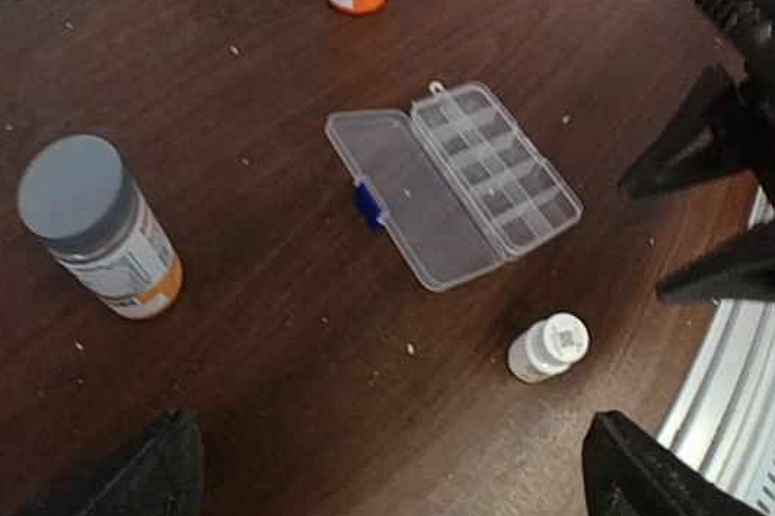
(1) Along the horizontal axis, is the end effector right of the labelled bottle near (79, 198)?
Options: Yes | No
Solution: Yes
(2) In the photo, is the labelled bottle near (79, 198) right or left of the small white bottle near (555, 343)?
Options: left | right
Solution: left
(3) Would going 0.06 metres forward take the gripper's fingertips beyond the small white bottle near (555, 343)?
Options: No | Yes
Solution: No
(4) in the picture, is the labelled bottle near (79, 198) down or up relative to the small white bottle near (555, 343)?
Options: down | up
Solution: up
